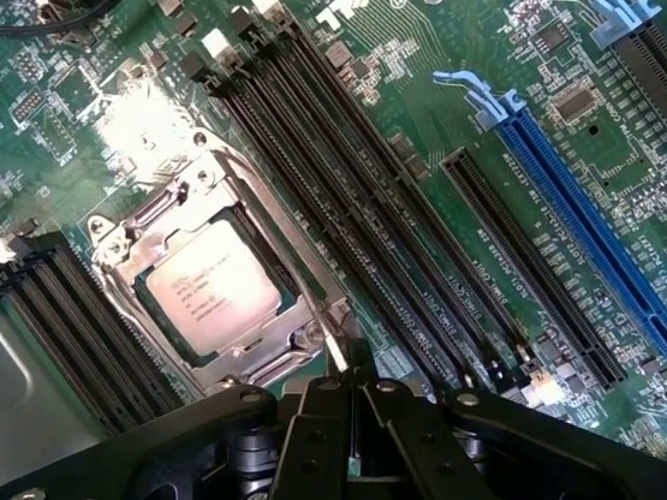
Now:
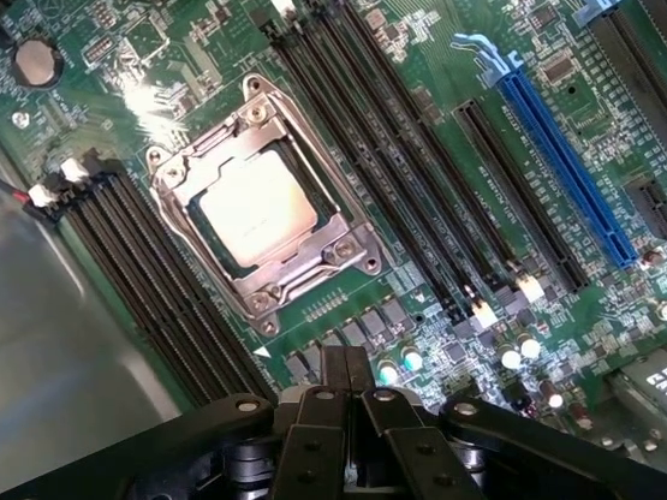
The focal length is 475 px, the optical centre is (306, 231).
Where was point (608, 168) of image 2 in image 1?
[646, 228]
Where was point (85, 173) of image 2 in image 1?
[15, 254]
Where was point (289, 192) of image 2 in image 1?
[246, 268]
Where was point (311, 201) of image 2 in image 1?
[274, 277]
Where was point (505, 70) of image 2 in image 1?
[501, 115]
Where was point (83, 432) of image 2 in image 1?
out of view
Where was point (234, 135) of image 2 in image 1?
[180, 202]
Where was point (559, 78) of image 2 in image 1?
[576, 116]
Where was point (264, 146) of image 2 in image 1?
[214, 214]
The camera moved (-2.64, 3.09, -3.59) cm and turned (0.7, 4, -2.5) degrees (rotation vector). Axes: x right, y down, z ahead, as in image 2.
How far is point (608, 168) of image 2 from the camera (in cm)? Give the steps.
In image 1: (646, 228)
Lens distortion: small
With the camera's turn undone = (646, 228) rotated by (-0.7, -4, 2.5) degrees = (598, 247)
Disparity in y = 247 - 168 = 79 px
Pixels from centre = 247 - 231 = 16 px
Depth = (focal length × move down - pixels from centre × move ahead) / disparity = (475 × 3.09 - 16 × (-3.59)) / 79 = (1467.75 - (-57.44)) / 79 = 1525.19 / 79 = 19.3 cm
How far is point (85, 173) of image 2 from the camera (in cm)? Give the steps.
In image 1: (15, 254)
Lens distortion: small
With the camera's turn undone = (15, 254) rotated by (-0.7, -4, 2.5) degrees = (-34, 247)
Disparity in x = -34 - 85 = -119 px
Pixels from centre = -34 - 306 = -340 px
Depth = (focal length × move right - pixels from centre × move ahead) / disparity = (475 × (-2.64) - (-340) × (-3.59)) / (-119) = (-1254 - 1220.6) / (-119) = -2474.6 / (-119) = 20.8 cm
